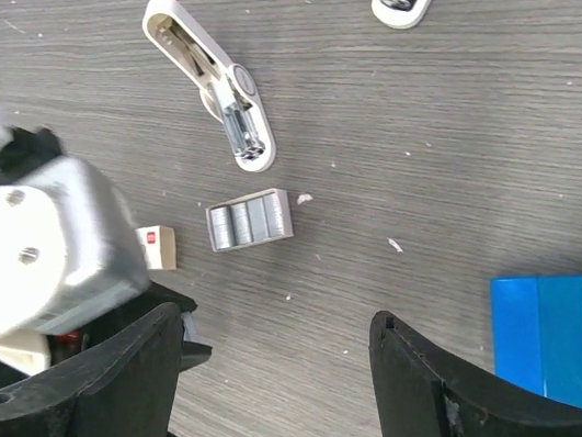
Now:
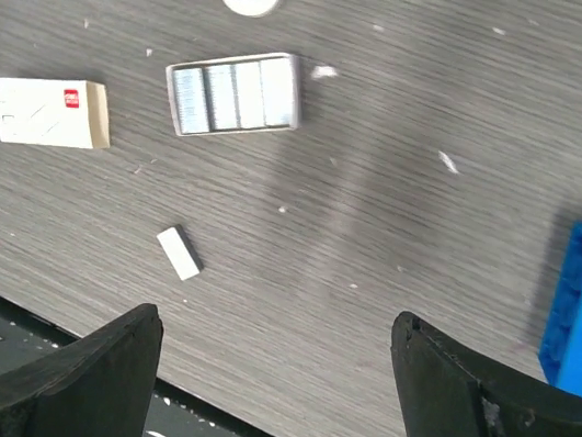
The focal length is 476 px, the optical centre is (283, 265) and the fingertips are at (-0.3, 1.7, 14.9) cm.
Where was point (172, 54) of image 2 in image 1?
[213, 202]
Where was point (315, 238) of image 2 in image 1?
[313, 317]
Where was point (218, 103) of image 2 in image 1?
[239, 227]
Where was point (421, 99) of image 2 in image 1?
[368, 204]
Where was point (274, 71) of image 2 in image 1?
[271, 202]
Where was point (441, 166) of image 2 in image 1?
[390, 248]
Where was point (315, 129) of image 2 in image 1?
[302, 236]
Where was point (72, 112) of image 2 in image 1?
[151, 246]
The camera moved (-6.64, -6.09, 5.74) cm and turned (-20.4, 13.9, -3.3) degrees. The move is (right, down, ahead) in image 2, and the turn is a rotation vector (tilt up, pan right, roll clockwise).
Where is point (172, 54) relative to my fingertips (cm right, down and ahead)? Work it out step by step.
Same point in image 1: (213, 202)
Lens distortion: small
Corrected for the turn = (213, 202) rotated by (20.4, -13.9, 3.3) degrees = (79, -10)
Parallax in x = 79 - 172 = -93 px
Pixels from centre = 79 - 283 = -204 px
Depth = (focal length * move right - pixels from centre * move ahead) / parallax = (476 * (-6.64) - (-204) * 5.74) / (-93) = (-3160.64 - (-1170.96)) / (-93) = -1989.68 / (-93) = 21.4 cm
Right of the camera = (x - centre x) * depth / focal length = (172 - 283) * 21.4 / 476 = -5.0 cm
Down from the camera = (y - centre y) * depth / focal length = (54 - 265) * 21.4 / 476 = -9.5 cm
From the fingertips = (right, down, depth) - fingertips = (-5.0, -9.5, 21.4) - (-0.3, 1.7, 14.9) = (-4.7, -11.2, 6.5) cm
Would the fingertips close on that exact spot? no
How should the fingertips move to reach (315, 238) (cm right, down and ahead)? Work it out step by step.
Same point in image 1: (313, 317)
Lens distortion: small
Corrected for the turn = (313, 317) rotated by (20.4, -13.9, 3.3) degrees = (197, 142)
Parallax in x = 197 - 315 = -118 px
Pixels from centre = 197 - 283 = -86 px
Depth = (focal length * move right - pixels from centre * move ahead) / parallax = (476 * (-6.64) - (-86) * 5.74) / (-118) = (-3160.64 - (-493.64)) / (-118) = -2667 / (-118) = 22.6 cm
Right of the camera = (x - centre x) * depth / focal length = (315 - 283) * 22.6 / 476 = 1.5 cm
Down from the camera = (y - centre y) * depth / focal length = (238 - 265) * 22.6 / 476 = -1.3 cm
From the fingertips = (right, down, depth) - fingertips = (1.5, -1.3, 22.6) - (-0.3, 1.7, 14.9) = (1.8, -3.0, 7.7) cm
Would the fingertips close on that exact spot? no
